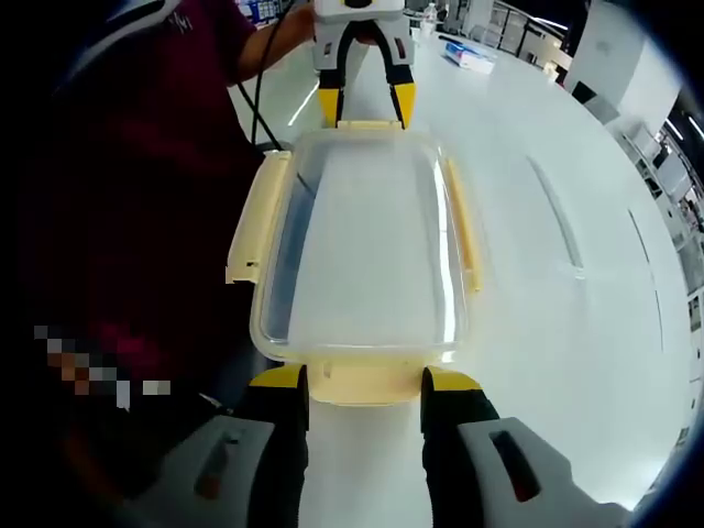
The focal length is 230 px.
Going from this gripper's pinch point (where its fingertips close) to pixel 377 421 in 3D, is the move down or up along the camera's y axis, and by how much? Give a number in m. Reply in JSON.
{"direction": "down", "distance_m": 0.037}

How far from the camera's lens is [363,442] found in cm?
11.3

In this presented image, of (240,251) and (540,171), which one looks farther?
(540,171)

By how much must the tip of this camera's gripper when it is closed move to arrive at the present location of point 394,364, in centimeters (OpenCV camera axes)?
(0.3, -0.4, -1.2)

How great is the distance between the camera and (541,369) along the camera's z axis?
0.131 metres

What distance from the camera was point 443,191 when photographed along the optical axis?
7.47 inches

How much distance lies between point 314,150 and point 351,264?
0.132 metres

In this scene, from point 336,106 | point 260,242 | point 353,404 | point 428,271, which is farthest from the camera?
point 336,106

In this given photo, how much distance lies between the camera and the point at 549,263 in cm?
16.9

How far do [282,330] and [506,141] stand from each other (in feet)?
1.137

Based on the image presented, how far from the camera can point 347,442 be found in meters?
0.112

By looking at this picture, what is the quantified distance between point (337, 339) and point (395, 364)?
0.135ft

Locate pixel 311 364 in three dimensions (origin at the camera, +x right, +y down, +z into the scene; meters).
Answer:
(-0.029, 0.051, 0.115)

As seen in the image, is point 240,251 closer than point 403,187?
Yes

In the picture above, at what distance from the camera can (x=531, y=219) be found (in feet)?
0.619

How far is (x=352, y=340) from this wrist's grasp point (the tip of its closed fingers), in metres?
0.026

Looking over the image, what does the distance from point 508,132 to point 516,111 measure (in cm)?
13.7

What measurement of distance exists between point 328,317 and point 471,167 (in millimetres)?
205

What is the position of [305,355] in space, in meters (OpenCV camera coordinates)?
(-0.034, 0.048, 0.119)

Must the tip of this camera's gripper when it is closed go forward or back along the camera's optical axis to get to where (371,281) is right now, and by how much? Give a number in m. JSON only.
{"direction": "forward", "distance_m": 0.028}

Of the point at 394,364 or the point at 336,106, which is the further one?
the point at 336,106

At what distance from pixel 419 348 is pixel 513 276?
0.099 metres

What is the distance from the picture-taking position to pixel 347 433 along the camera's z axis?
115 millimetres

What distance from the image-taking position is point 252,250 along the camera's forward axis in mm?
132

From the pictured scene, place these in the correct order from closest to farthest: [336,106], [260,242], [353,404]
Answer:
[353,404] → [260,242] → [336,106]

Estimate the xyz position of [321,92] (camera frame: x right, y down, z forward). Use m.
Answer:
(-0.043, -0.169, 0.174)

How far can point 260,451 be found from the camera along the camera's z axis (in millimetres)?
43
